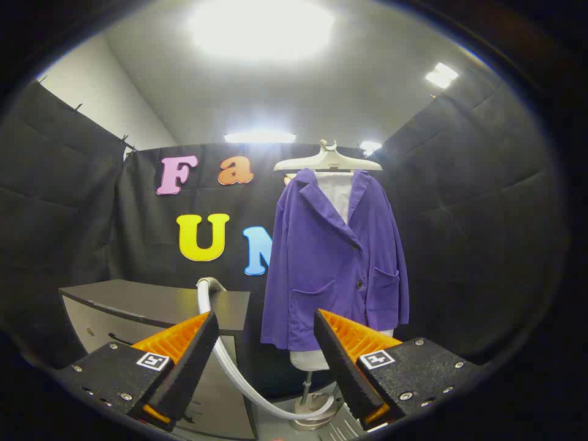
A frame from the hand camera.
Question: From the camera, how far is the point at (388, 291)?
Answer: Approximately 0.506 m.

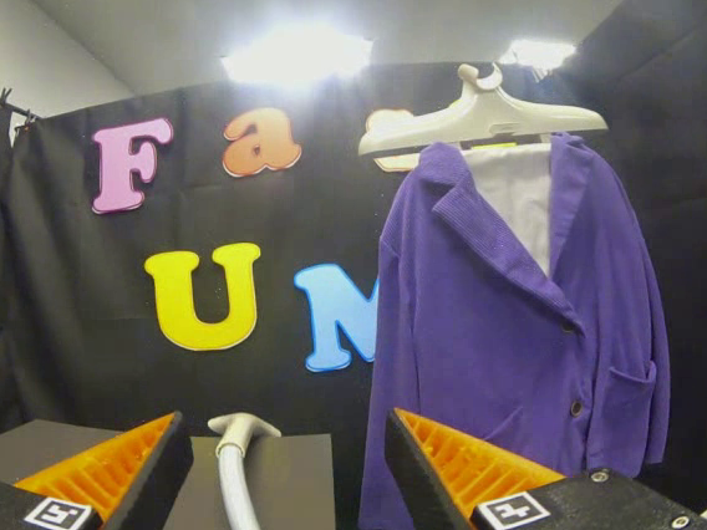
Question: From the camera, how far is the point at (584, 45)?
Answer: Approximately 0.937 m.

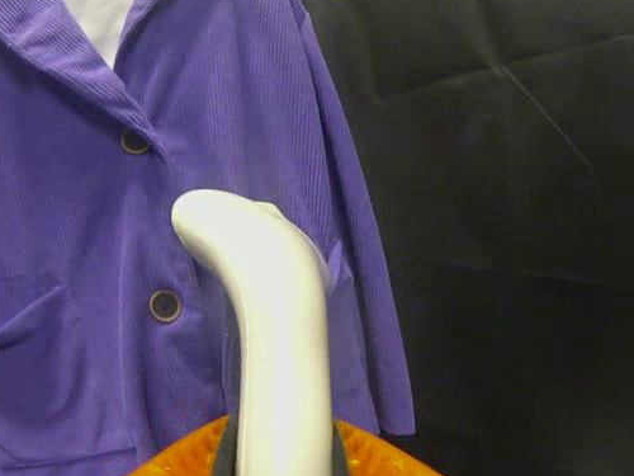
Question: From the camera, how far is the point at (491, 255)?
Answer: Approximately 0.658 m.

